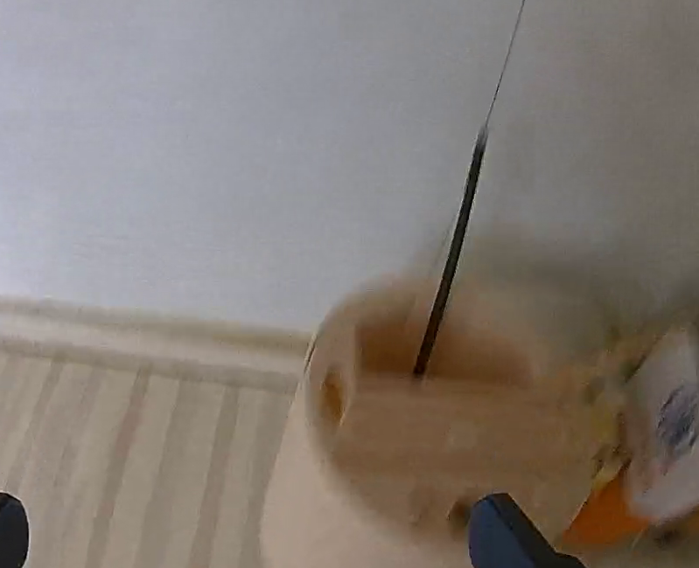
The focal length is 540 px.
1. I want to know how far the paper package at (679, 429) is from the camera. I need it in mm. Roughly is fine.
257
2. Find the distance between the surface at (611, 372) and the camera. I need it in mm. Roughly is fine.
298
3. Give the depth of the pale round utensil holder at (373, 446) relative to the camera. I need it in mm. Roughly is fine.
189
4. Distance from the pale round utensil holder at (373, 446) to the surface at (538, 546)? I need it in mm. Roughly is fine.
108
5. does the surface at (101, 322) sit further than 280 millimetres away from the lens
yes
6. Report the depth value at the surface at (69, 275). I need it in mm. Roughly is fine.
350
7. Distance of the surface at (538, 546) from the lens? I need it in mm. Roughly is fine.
86
